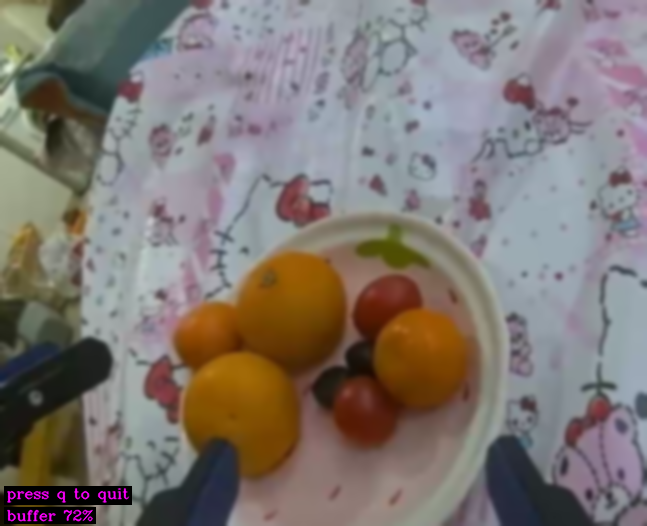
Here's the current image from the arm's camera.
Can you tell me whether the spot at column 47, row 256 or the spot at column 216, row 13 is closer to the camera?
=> spot at column 216, row 13
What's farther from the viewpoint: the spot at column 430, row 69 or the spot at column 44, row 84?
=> spot at column 44, row 84
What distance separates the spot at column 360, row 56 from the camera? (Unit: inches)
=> 13.8
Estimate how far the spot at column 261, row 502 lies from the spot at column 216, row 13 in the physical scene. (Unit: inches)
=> 19.7
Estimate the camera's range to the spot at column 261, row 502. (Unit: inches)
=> 8.9
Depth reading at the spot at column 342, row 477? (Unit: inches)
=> 8.5
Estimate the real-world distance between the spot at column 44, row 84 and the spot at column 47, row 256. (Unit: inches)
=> 64.5
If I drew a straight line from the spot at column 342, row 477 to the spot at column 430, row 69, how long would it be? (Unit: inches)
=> 10.3
